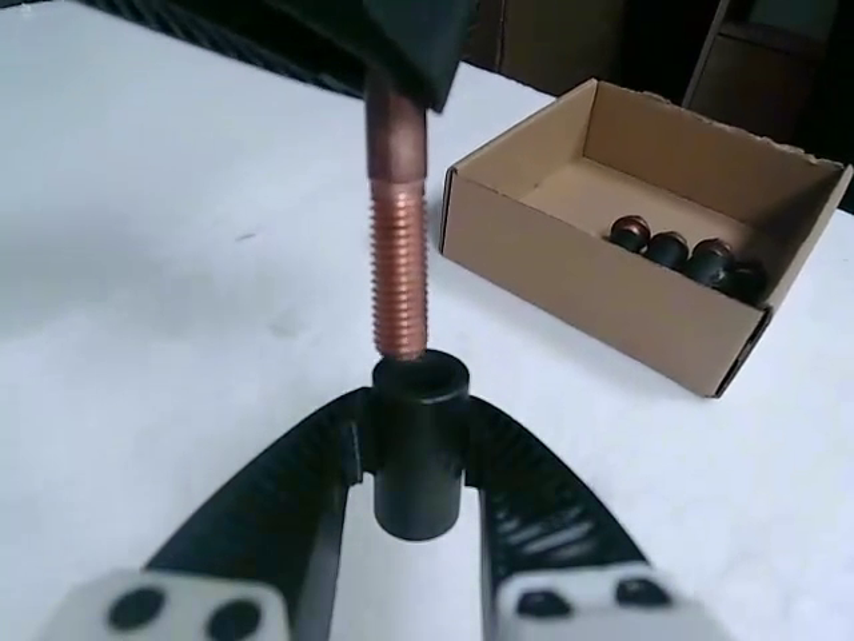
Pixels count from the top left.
> What's the camera depth reading for the sleeve? A rough figure will do.
Somewhere near 12 cm.
> Tell me the distance from the viewpoint to the bolt. A rough figure will do.
Roughly 11 cm.
> How long is the bolt in actual size? A rough figure will do.
Roughly 5 cm.
> Using depth, how far is the sleeve at (420,428) from the bolt at (399,266)? A rough figure will do.
4 cm
